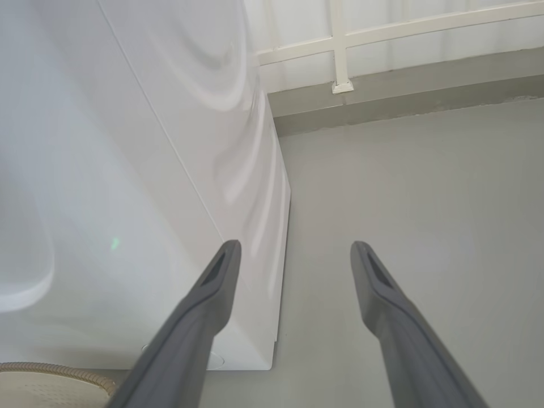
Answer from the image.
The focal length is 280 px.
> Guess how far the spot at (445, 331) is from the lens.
0.37m
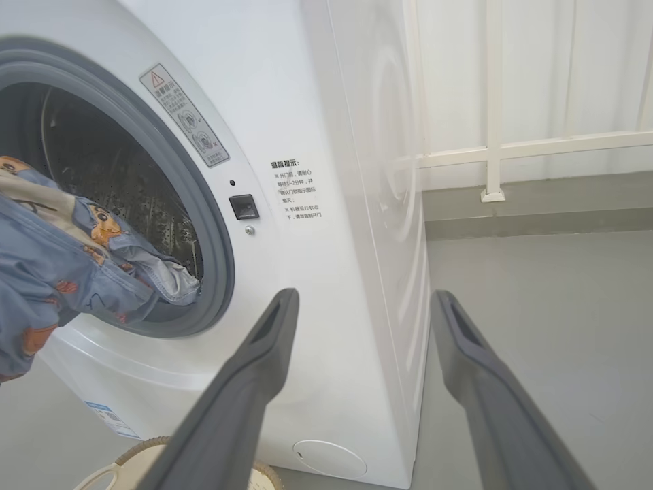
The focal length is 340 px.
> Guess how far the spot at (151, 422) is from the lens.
0.57m
